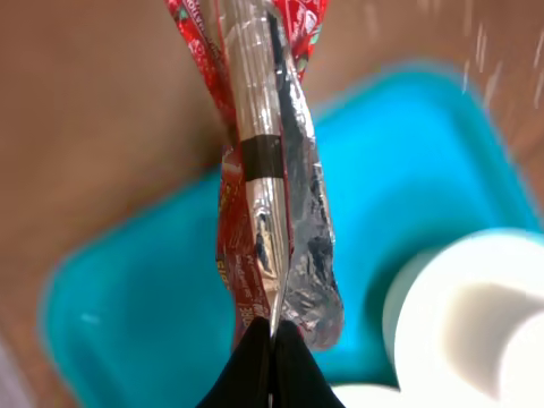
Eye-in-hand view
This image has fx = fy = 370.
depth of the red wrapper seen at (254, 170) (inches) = 3.5
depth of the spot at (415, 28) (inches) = 9.8
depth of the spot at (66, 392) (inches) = 9.2
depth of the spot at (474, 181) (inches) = 9.9
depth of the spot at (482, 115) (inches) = 9.4
